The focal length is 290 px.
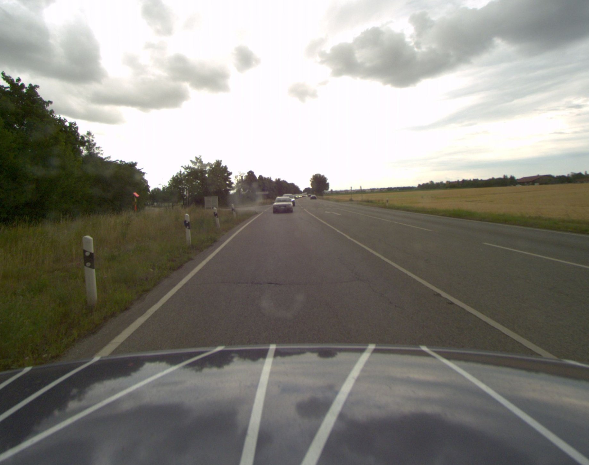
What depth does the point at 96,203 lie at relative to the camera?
19.8 meters

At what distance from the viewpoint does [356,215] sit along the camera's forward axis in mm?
21614

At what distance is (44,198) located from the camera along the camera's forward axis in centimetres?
1452

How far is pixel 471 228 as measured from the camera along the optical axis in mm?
13350

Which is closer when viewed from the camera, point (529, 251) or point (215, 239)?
point (529, 251)

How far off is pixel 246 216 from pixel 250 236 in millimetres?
11343

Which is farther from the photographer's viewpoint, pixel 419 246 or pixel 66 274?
pixel 419 246

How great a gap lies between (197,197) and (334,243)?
49.8 metres

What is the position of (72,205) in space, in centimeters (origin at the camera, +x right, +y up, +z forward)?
(-1415, 167, 1752)

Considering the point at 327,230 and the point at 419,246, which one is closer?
the point at 419,246

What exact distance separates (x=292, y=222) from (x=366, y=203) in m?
24.7

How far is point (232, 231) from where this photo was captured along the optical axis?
1347cm

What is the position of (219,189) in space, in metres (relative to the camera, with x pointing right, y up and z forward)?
(-16.37, 9.40, 61.43)

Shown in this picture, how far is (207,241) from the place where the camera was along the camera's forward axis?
34.6 ft

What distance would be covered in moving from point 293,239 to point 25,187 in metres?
14.0

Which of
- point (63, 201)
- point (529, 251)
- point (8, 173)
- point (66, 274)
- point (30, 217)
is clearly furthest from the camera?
point (63, 201)

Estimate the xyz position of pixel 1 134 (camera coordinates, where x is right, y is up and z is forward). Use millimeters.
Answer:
(-13086, 4301, 11690)

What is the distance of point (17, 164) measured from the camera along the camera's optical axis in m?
12.6

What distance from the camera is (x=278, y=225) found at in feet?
51.3

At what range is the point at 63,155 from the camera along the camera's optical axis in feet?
50.5

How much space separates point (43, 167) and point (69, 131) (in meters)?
11.8

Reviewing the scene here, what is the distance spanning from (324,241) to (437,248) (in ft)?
11.3

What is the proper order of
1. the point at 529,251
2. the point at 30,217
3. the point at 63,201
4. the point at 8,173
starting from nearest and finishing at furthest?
the point at 529,251, the point at 8,173, the point at 30,217, the point at 63,201
